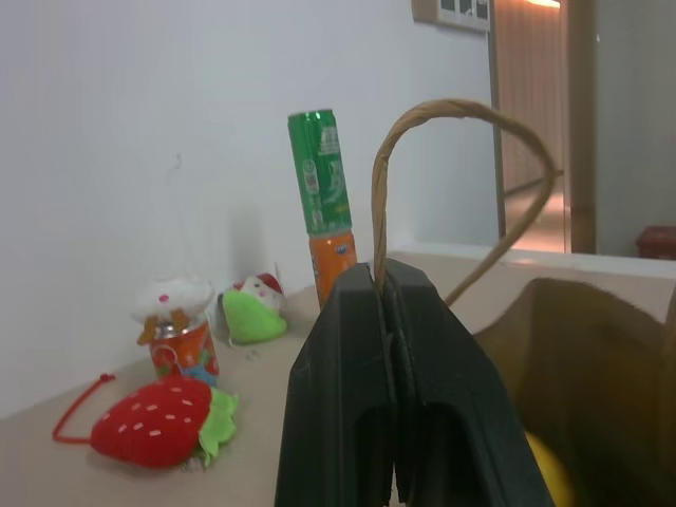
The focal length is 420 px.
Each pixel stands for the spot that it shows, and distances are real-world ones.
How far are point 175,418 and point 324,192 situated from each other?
280 millimetres

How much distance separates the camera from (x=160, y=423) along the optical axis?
1.141 feet

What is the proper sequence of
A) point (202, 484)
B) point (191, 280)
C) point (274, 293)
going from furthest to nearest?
point (274, 293), point (191, 280), point (202, 484)

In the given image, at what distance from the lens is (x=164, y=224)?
22.68 inches

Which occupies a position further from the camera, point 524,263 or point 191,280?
point 524,263

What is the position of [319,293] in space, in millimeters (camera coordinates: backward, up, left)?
(-510, -46, 22)

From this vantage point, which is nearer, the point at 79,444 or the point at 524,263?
the point at 79,444

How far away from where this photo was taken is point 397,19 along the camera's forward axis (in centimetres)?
88.0

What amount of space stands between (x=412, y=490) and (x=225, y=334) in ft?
1.811

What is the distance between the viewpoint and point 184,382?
0.388 meters

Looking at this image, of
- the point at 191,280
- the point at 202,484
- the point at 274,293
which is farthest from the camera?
the point at 274,293

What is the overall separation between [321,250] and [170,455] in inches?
10.21

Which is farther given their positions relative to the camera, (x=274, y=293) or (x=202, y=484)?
(x=274, y=293)

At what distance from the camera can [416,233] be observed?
0.956 m

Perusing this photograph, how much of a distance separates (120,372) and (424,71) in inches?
33.34

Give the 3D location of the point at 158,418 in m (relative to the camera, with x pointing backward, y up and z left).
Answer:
(-0.351, -0.138, 0.151)

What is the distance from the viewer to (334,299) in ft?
0.249

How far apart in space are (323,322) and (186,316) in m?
0.389

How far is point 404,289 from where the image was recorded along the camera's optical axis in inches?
2.97

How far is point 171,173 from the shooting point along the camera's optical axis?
579 mm

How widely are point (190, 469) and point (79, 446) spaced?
0.140 meters

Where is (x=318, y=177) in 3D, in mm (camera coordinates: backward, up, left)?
(-487, 90, 22)

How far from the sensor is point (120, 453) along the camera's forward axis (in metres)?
0.351
